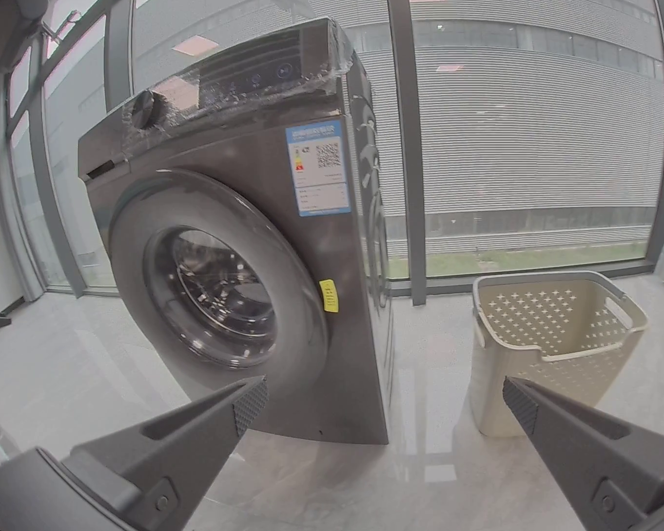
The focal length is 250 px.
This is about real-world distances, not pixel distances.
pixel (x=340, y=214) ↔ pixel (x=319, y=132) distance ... 0.10 metres
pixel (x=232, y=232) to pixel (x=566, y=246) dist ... 1.37 metres
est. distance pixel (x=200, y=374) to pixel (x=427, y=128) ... 1.07 metres
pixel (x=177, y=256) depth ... 0.50 metres
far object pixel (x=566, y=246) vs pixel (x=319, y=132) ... pixel (x=566, y=246)
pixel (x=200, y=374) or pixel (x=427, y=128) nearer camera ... pixel (x=200, y=374)
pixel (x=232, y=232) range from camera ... 0.37 metres
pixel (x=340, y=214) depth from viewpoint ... 0.31 metres
